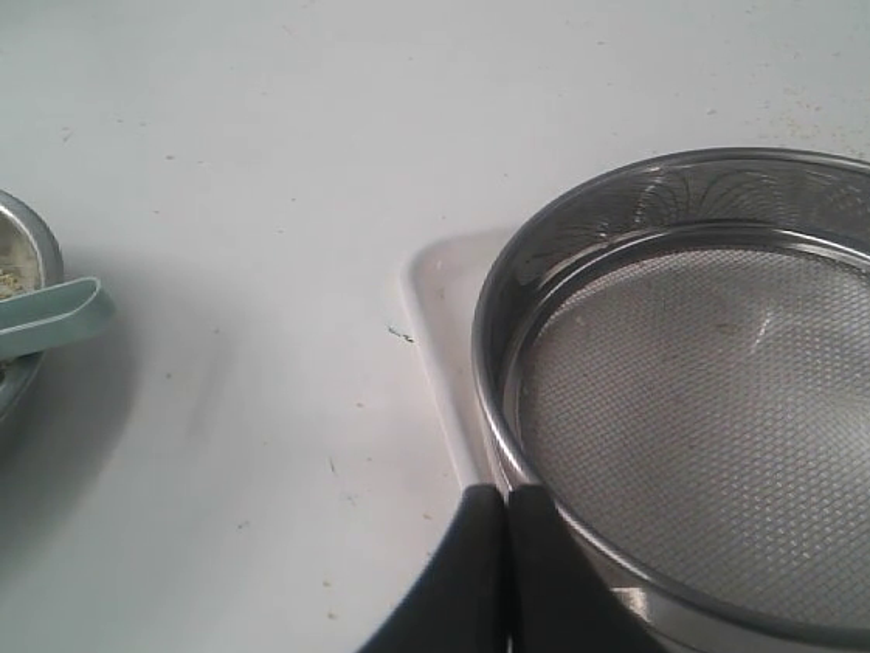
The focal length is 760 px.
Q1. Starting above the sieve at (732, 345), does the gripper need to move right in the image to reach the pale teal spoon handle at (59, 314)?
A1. no

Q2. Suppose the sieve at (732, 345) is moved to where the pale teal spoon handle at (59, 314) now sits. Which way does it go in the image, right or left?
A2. left

